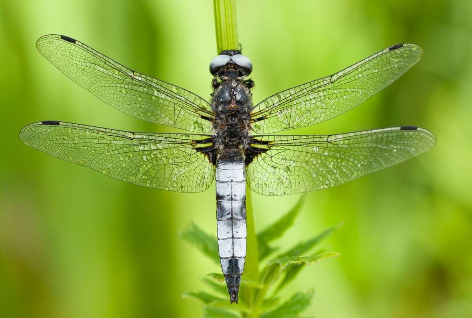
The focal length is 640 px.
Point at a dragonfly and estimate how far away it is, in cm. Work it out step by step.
Pixel: (229, 134)
Edges: (28, 125), (436, 139)
Size in the image = √((436 - 28)² + (139 - 125)²) = 408 px
True size ≈ 7.2 cm
Depth = focal length · true size / size in the image = 640 · 7.2 / 408 = 11.3 cm
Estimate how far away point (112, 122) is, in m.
0.148
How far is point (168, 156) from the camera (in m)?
0.113
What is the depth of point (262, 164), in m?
0.114
